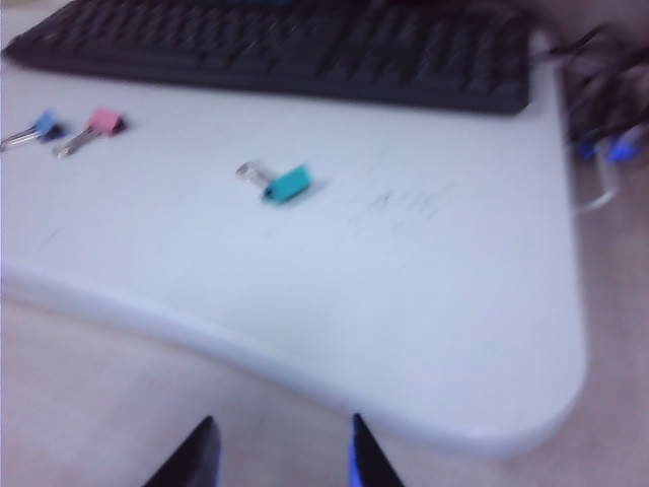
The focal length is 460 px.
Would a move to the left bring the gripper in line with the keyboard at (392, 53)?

No

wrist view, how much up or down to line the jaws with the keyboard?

Up by 2 centimetres

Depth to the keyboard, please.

About 36 centimetres

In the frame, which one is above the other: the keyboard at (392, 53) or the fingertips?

The keyboard at (392, 53)

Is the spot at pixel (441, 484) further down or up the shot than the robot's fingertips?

Down

